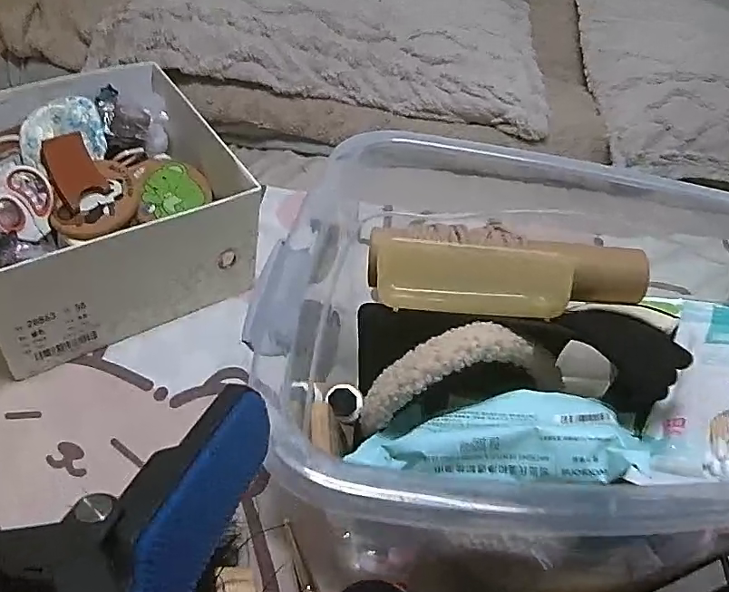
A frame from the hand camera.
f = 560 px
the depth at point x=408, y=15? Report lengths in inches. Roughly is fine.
Roughly 30 inches.

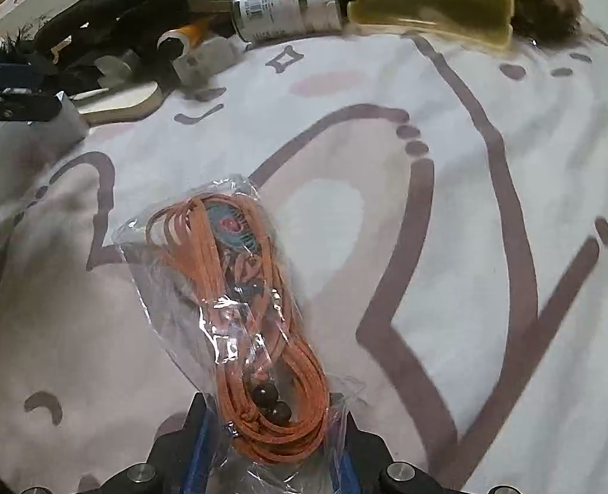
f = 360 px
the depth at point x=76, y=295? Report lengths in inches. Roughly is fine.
Roughly 6 inches.

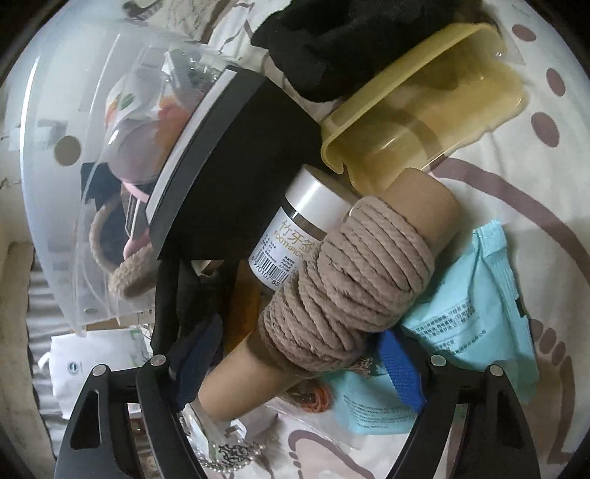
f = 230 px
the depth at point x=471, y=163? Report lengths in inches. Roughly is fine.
Roughly 3 inches.

